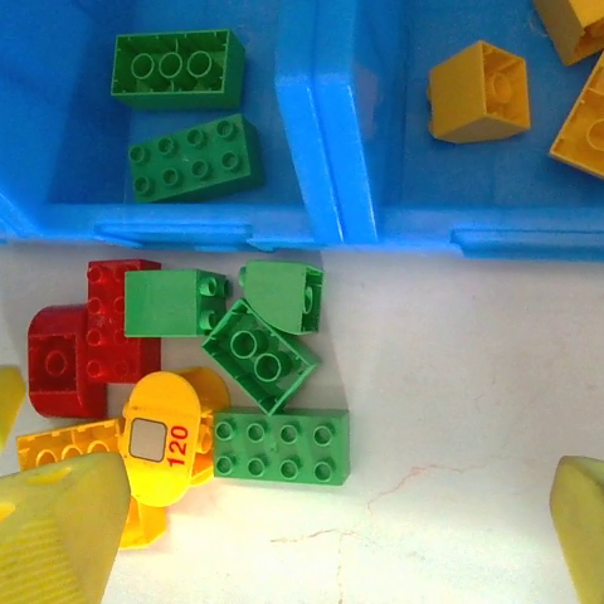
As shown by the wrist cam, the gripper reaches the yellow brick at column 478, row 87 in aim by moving up.
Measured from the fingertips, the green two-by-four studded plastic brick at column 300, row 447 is 13.7 centimeters away.
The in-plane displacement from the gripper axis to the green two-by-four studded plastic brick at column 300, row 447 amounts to 1.8 centimeters to the left and 8.9 centimeters down.
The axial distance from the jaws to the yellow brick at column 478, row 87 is 15.0 centimeters.
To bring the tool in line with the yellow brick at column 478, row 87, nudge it right.
